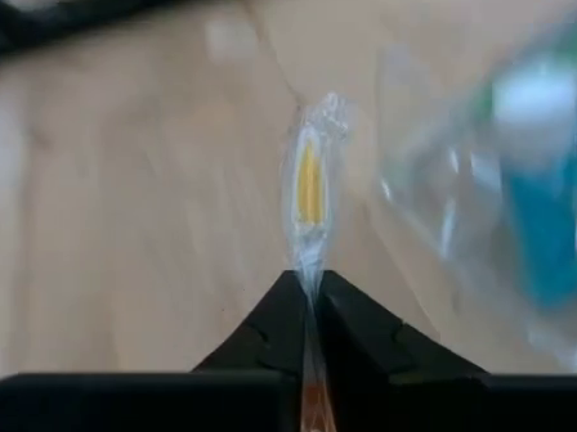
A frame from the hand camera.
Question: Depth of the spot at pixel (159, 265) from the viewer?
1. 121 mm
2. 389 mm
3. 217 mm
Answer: 3. 217 mm

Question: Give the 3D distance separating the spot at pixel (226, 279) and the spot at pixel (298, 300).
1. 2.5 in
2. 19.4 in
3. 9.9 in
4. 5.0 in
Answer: 4. 5.0 in

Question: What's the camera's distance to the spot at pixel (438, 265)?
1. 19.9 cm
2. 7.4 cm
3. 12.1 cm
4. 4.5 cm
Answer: 1. 19.9 cm

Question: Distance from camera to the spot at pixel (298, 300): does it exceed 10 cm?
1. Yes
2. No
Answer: 2. No

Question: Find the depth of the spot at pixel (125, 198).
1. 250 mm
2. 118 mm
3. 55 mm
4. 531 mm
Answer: 1. 250 mm

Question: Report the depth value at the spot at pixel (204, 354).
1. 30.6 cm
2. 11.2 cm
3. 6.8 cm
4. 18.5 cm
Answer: 4. 18.5 cm

